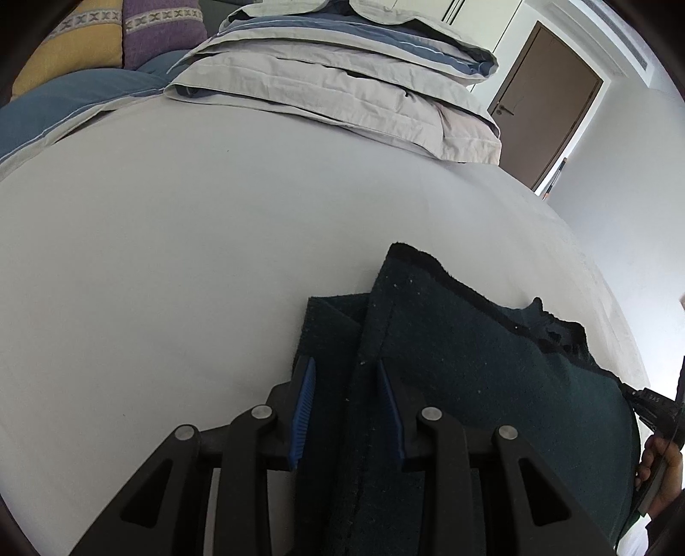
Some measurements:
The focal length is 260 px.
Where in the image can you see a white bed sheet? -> (213, 264)
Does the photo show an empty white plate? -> No.
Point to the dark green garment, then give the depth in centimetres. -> (471, 375), 13.3 centimeters
